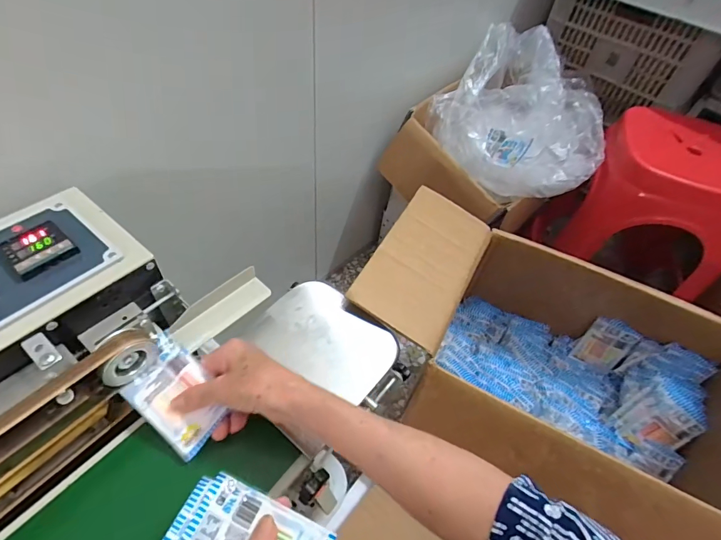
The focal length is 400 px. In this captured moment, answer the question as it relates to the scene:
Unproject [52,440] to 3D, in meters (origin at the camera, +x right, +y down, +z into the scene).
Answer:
(-0.261, 0.145, 0.337)

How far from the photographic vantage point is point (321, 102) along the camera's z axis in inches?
31.33

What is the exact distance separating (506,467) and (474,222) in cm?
32.6

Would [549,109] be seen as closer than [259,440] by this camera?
No

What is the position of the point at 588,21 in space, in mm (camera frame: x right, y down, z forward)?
(568, -620, 992)

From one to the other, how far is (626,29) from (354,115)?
697mm

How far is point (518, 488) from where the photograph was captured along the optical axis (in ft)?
0.872

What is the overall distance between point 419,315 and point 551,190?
0.466m

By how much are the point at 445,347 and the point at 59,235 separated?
569mm

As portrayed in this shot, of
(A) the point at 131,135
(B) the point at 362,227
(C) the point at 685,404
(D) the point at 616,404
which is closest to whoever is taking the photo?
(C) the point at 685,404

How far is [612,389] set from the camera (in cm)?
64.8

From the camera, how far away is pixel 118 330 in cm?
35.6

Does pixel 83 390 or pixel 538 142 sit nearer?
pixel 83 390

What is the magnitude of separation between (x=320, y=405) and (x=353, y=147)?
26.23 inches

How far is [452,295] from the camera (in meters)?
0.521

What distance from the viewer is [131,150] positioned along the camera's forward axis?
2.342 ft

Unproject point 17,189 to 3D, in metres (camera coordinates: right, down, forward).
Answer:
(-0.534, -0.125, 0.621)

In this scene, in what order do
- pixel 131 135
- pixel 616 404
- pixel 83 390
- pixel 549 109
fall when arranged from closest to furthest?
pixel 83 390, pixel 616 404, pixel 131 135, pixel 549 109

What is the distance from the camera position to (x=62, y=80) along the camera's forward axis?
639 mm

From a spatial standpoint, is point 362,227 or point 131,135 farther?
point 362,227

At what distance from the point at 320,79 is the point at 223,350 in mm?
600

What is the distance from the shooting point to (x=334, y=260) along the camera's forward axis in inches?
40.15

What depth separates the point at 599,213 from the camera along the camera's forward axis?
0.811m
